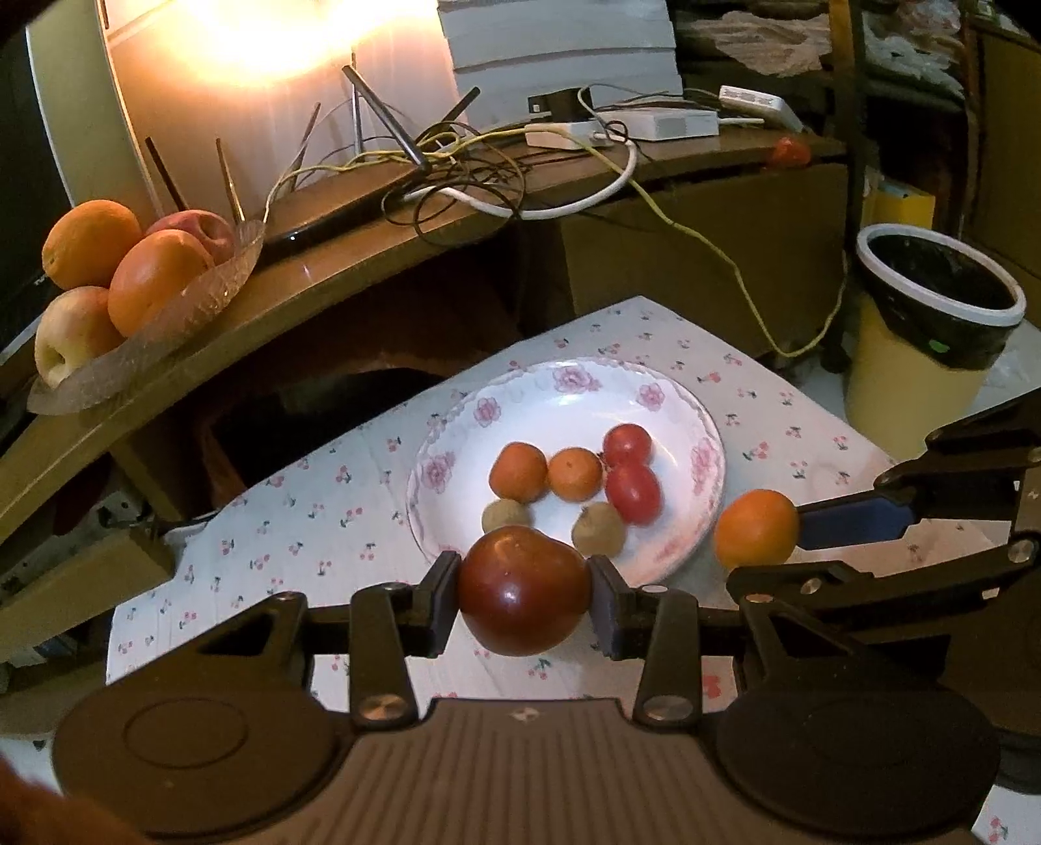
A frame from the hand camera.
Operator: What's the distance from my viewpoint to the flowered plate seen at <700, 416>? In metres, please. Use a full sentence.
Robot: Relative to the camera, the flowered plate seen at <700, 416> sits at a depth of 0.271 m.
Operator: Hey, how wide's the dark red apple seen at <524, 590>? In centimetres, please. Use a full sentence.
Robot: The true width of the dark red apple seen at <524, 590> is 3.7 cm.
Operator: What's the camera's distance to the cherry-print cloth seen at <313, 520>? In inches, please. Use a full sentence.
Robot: The z-distance from the camera to the cherry-print cloth seen at <313, 520> is 12.7 in.
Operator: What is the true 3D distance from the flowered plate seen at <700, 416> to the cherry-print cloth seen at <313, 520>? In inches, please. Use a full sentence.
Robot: A straight line from the flowered plate seen at <700, 416> to the cherry-print cloth seen at <313, 520> would be 10.6 in long.
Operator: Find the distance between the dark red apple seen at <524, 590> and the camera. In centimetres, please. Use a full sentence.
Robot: The camera is separated from the dark red apple seen at <524, 590> by 12.4 cm.
